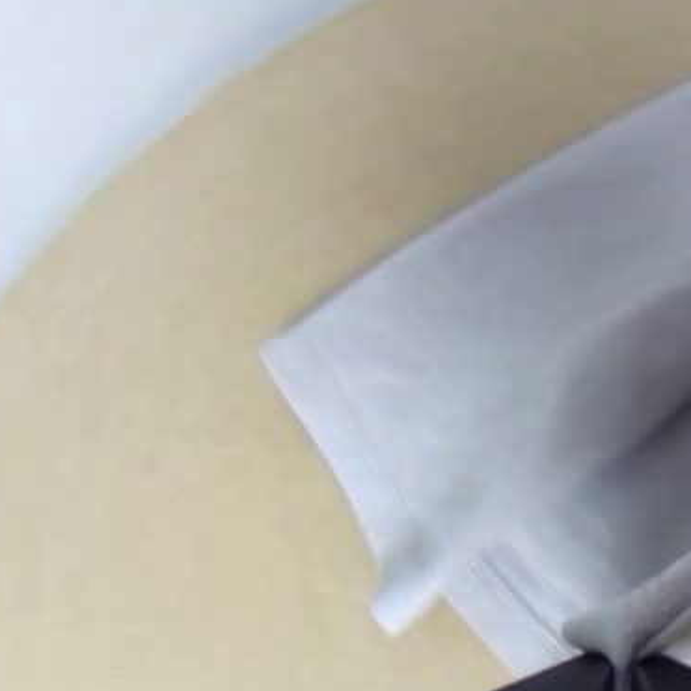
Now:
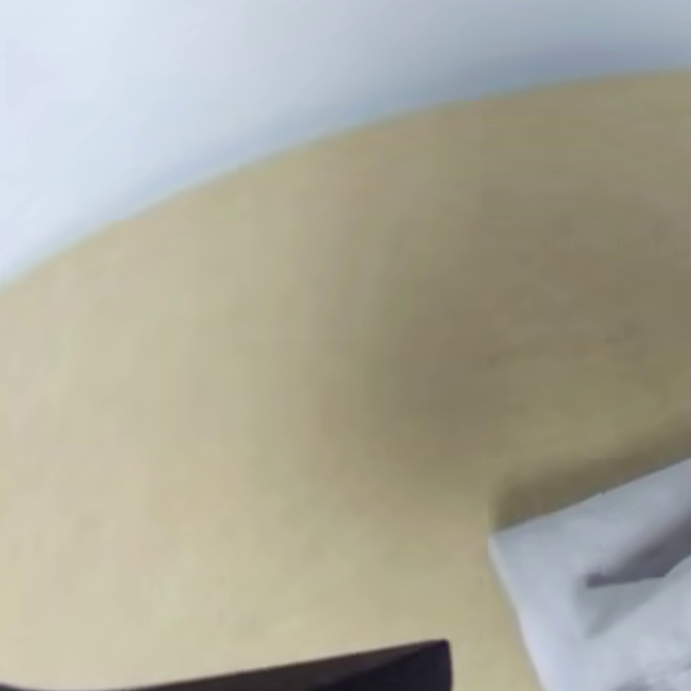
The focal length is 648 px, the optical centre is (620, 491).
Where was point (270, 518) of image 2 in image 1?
[150, 401]
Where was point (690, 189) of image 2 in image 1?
[418, 59]
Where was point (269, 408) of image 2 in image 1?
[141, 332]
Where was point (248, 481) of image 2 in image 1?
[135, 384]
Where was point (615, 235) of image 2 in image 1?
[357, 117]
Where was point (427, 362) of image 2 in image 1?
[233, 258]
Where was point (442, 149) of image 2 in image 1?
[232, 112]
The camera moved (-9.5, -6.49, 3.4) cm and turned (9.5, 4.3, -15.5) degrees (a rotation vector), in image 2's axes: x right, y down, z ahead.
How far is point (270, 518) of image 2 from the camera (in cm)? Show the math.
Match in image 1: (150, 401)
Lens distortion: too large to triangulate
Estimated depth ~ 17.6 cm
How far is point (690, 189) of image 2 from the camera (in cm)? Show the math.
Match in image 1: (418, 59)
Lens distortion: too large to triangulate
Estimated depth ~ 25.0 cm
